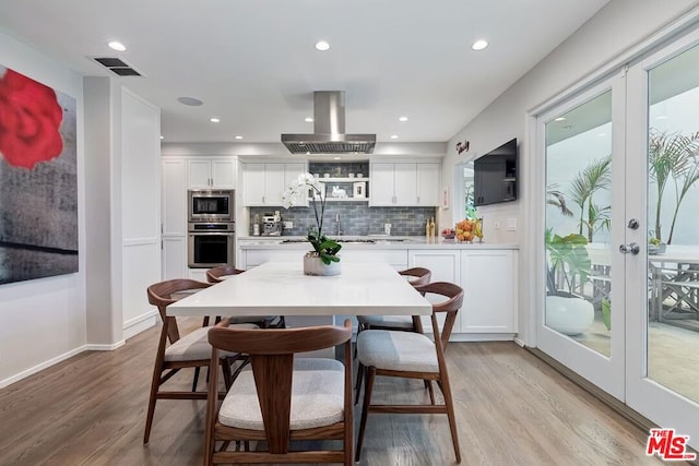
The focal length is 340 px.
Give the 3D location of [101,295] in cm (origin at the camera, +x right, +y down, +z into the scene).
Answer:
(-224, 56, 309)

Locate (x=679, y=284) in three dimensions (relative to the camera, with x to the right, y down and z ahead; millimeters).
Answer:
(1654, 257, 1713)

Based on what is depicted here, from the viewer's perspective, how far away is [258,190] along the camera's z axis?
5793 millimetres

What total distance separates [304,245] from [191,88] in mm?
1867

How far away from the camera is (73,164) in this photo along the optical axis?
9.55ft

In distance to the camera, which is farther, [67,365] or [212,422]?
[67,365]

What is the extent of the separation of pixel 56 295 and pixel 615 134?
13.8ft

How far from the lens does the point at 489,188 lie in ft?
12.1

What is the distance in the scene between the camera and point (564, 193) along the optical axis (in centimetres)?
264

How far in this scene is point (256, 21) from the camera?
222cm

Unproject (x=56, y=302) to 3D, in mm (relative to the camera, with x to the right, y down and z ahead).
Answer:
(-2388, 569, 2787)

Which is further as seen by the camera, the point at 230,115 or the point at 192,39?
the point at 230,115

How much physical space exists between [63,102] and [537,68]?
390cm

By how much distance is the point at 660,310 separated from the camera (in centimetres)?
180

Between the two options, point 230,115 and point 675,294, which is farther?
point 230,115

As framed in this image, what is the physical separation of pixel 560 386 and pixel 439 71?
8.53 ft

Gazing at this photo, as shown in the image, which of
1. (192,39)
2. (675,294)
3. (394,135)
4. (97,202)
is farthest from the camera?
(394,135)

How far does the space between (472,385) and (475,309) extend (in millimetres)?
979

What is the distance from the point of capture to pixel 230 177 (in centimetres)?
551

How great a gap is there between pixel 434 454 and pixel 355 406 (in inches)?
21.2

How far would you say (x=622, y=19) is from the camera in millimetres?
1954

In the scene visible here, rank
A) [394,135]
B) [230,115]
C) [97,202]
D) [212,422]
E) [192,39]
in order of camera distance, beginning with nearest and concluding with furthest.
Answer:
[212,422] → [192,39] → [97,202] → [230,115] → [394,135]

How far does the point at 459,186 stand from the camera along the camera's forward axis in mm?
5137
